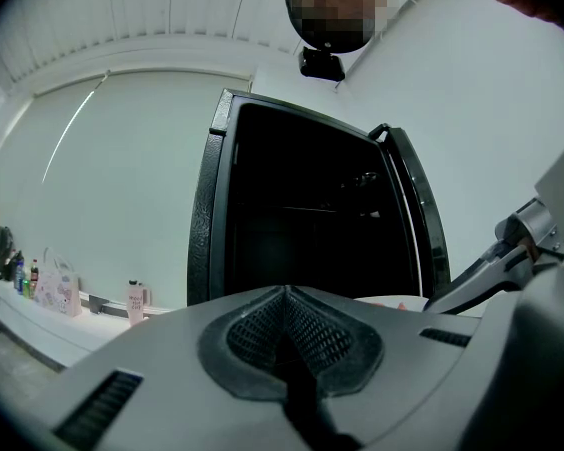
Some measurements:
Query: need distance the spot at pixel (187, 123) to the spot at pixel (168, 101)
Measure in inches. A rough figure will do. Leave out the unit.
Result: 14
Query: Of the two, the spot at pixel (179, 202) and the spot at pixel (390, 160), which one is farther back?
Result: spot at pixel (179, 202)
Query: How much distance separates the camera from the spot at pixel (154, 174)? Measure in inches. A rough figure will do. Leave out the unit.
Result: 30
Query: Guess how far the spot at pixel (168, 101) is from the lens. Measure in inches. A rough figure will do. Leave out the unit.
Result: 32
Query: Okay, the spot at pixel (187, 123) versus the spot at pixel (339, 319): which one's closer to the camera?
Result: spot at pixel (339, 319)
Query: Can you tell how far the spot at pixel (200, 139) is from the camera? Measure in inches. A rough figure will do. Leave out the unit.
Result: 35
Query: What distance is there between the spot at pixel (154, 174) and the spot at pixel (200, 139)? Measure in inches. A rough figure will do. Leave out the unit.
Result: 15
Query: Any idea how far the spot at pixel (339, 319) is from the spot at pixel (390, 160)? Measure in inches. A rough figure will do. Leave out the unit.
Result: 15
